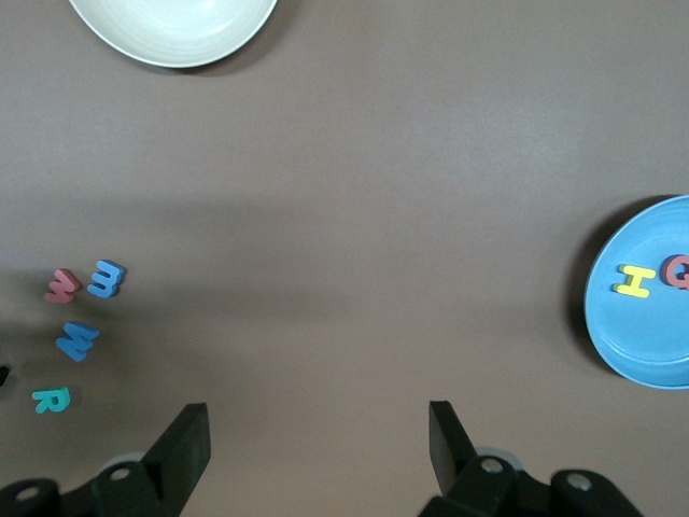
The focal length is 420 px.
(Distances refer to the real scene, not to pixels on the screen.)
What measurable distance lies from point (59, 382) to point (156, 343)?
12.0 centimetres

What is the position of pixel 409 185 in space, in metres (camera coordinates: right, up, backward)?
(0.061, 0.073, -0.407)

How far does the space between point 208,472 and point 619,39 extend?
24.01 inches

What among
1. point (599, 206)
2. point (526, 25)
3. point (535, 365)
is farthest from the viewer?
point (535, 365)

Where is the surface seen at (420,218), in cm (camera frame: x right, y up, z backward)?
(7.3, 4.2, -41.3)

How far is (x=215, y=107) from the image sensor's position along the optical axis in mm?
393

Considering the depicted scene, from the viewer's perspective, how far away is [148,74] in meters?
0.387

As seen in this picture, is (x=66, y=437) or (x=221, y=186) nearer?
(x=221, y=186)

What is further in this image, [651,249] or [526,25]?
[651,249]

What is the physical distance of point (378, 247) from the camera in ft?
1.373

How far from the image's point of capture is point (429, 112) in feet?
1.293

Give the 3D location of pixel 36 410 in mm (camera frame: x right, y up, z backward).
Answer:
(-342, -166, -454)

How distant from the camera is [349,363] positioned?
1.451ft

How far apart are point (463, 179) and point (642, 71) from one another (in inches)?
7.53

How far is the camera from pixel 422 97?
39.2 centimetres

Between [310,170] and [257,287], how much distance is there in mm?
129

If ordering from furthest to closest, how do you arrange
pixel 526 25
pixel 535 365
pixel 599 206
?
1. pixel 535 365
2. pixel 599 206
3. pixel 526 25

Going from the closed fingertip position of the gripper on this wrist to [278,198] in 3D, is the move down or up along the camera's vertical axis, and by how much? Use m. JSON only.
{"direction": "up", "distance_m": 0.120}

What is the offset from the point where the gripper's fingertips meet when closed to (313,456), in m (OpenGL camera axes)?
(-0.026, -0.159, -0.300)

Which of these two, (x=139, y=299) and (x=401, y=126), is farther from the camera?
(x=139, y=299)

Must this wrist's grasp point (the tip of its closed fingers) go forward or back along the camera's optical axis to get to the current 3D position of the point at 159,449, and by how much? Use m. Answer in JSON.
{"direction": "back", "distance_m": 0.045}

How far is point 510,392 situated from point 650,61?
0.351 m

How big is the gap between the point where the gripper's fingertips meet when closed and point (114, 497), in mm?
80

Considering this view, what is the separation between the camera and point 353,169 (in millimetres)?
404

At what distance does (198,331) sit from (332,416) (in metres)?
0.170

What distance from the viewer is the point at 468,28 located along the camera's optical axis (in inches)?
14.97

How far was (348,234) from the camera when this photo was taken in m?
0.416
